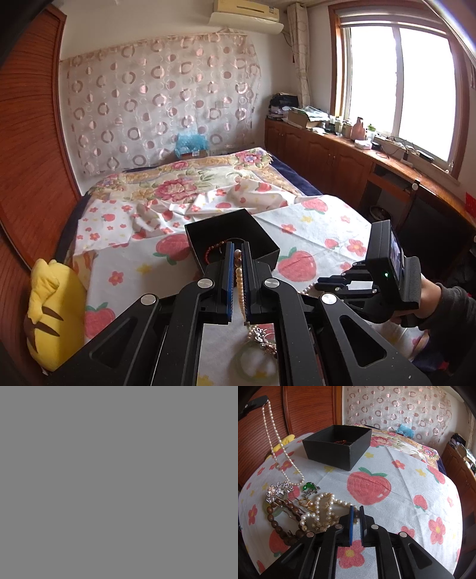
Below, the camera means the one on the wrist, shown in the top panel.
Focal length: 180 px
[INFO] camera-nearest of the surface at [82, 182] and the open black cardboard box at [232, 234]: the open black cardboard box at [232, 234]
[INFO] measured depth of the surface at [120, 239]: 0.67 m
[INFO] nearest to cam (the surface at [235, 47]|the surface at [260, 93]): the surface at [235, 47]
[INFO] camera-to-surface at [307, 152] distance: 1.68 m
[INFO] the surface at [130, 169] z-depth: 1.29 m
[INFO] depth of the surface at [313, 131]: 1.55 m
